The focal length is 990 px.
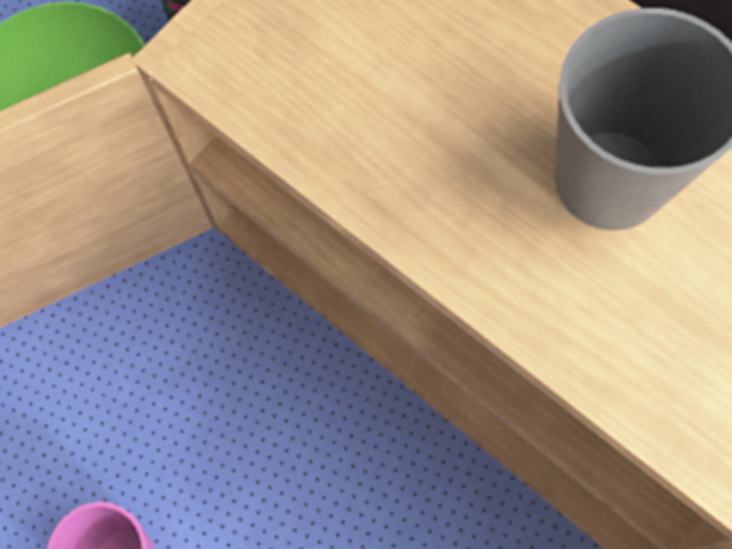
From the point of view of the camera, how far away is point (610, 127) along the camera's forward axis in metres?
0.58

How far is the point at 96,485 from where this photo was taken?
0.81 meters

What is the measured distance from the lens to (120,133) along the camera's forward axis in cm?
67.0

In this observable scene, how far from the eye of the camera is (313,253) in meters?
0.71

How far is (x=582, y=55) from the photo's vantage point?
50.2cm

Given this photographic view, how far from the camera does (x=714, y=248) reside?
1.857 ft

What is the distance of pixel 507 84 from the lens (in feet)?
1.98

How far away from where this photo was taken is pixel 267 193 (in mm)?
727
